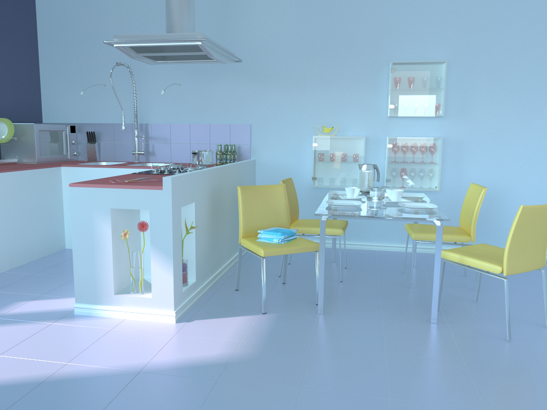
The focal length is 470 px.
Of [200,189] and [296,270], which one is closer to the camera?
[200,189]

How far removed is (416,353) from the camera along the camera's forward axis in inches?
89.4

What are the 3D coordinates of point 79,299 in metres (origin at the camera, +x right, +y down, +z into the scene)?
(-1.11, 0.54, 2.70)

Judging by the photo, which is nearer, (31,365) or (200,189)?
(31,365)

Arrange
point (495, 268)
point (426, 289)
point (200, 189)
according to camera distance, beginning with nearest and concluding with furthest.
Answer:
point (495, 268) → point (200, 189) → point (426, 289)

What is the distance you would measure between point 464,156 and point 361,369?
102 inches

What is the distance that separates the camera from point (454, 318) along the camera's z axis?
271 centimetres

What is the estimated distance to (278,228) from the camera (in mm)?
3000

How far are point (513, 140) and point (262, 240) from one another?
2.45m

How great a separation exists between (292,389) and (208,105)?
308 centimetres

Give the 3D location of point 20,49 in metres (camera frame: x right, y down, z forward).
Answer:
(-2.36, -1.45, 4.42)

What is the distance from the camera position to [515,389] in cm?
195

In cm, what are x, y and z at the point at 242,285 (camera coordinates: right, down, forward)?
(-21, 56, 325)

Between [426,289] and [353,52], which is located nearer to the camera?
[426,289]

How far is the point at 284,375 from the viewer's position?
2.04 metres

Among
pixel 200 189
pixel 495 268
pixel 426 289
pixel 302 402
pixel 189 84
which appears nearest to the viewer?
pixel 302 402

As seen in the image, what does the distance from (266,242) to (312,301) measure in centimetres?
48

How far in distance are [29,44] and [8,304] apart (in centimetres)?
283

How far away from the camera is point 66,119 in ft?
15.5

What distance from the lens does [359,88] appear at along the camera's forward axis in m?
4.14

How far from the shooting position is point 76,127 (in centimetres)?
469

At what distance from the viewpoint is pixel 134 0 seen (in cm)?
441

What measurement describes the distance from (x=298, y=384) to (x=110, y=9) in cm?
395
